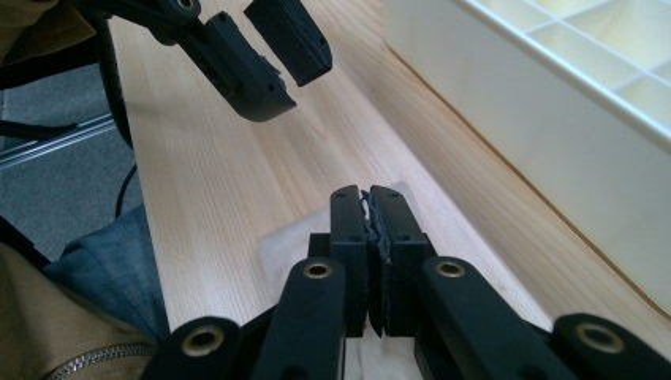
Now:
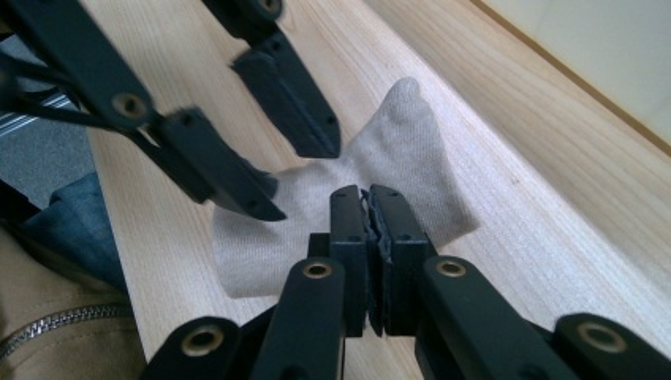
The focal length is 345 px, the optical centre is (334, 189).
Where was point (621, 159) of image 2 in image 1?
[584, 278]
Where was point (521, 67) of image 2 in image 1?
[510, 190]
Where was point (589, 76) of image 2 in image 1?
[562, 208]
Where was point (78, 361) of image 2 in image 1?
out of view
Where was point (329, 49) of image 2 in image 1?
[358, 153]
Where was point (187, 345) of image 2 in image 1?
on the gripper
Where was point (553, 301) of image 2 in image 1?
out of view
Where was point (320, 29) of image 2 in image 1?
[351, 134]
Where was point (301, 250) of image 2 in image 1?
hidden
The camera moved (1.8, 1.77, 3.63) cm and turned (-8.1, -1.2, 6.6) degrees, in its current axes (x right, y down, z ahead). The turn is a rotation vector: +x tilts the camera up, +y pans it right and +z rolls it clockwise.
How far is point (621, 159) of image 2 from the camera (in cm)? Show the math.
Match in image 1: (584, 278)
Lens distortion: small
Without the rotation = (584, 278) rotated by (8.1, 1.2, -6.6) degrees = (596, 199)
Disparity in y = 199 - 159 = 40 px
Pixels from centre = 199 - 189 = 10 px
Depth = (focal length × move down - pixels from centre × move ahead) / disparity = (345 × 1.77 - 10 × 3.63) / 40 = (610.65 - 36.3) / 40 = 574.35 / 40 = 14.4 cm
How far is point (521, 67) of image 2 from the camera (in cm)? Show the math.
Match in image 1: (510, 190)
Lens distortion: small
Without the rotation = (510, 190) rotated by (8.1, 1.2, -6.6) degrees = (518, 119)
Disparity in y = 119 - 67 = 52 px
Pixels from centre = 119 - 189 = -70 px
Depth = (focal length × move down - pixels from centre × move ahead) / disparity = (345 × 1.77 - (-70) × 3.63) / 52 = (610.65 - (-254.1)) / 52 = 864.75 / 52 = 16.6 cm
